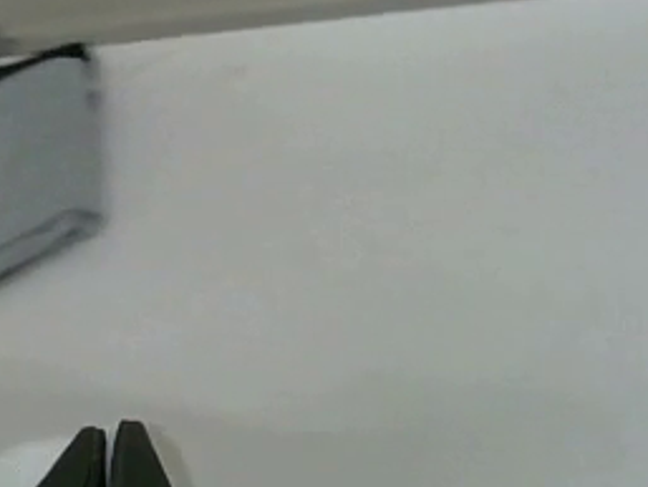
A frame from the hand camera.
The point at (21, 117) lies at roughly 769 millimeters from the camera.
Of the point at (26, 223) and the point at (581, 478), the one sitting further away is the point at (26, 223).
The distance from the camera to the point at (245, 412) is 580 millimeters.
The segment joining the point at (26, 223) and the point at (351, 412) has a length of 299 millimeters.
